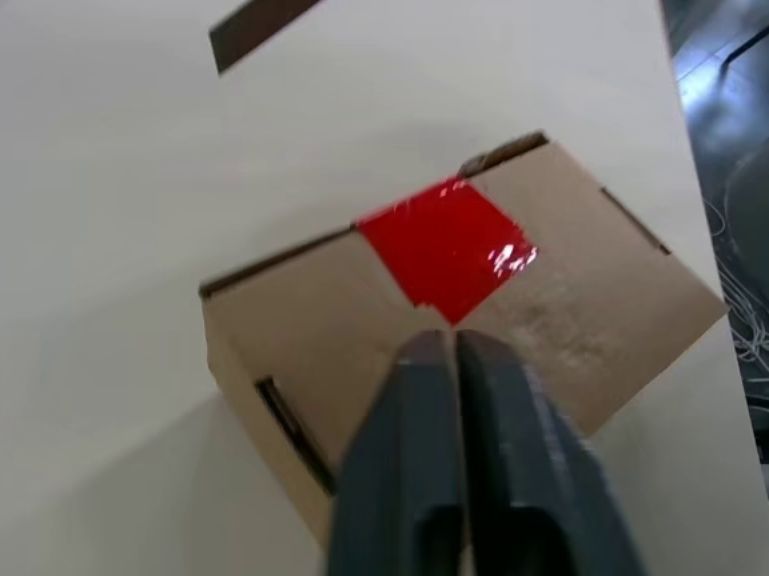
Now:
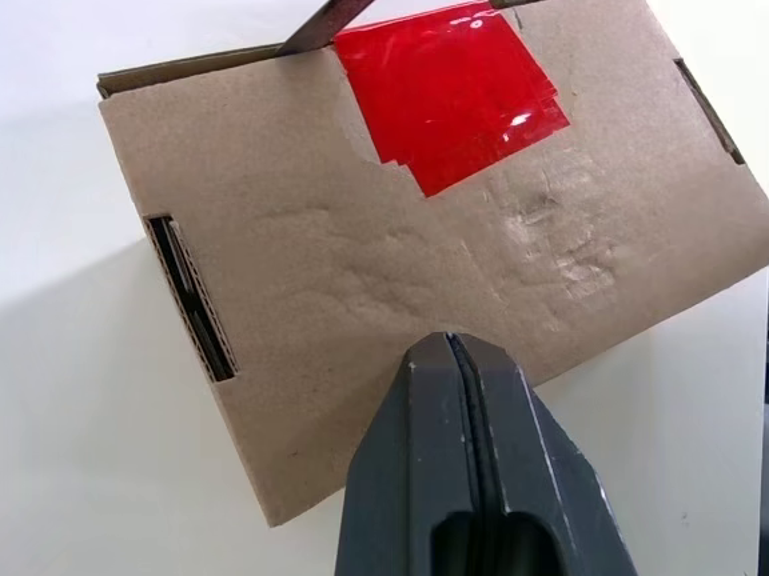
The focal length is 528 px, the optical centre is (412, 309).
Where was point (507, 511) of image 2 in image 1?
on the gripper
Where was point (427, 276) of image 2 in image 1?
hidden
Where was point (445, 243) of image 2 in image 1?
hidden
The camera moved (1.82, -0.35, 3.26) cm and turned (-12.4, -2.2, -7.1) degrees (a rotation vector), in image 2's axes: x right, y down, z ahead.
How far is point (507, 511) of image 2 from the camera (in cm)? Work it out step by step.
In image 1: it moves with the camera, so can't triangulate
Estimated depth ≈ 5.7 cm
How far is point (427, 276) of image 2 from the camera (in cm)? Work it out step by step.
In image 1: hidden, so can't triangulate
Estimated depth ≈ 10.8 cm
